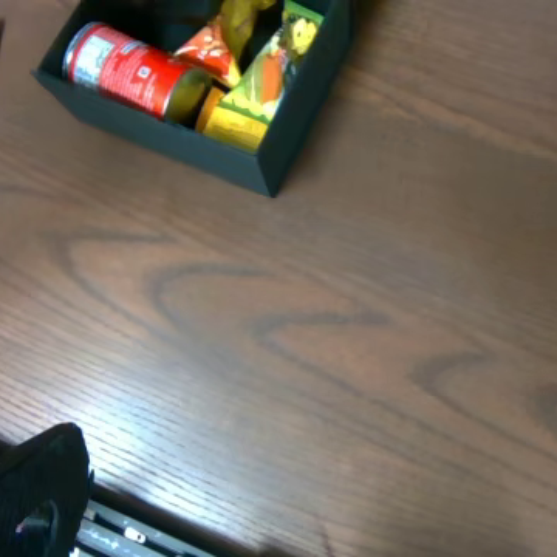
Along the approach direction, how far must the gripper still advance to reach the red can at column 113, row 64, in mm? It's 356 millimetres.
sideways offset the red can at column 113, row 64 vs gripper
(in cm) It comes to 16.9 centimetres to the left.
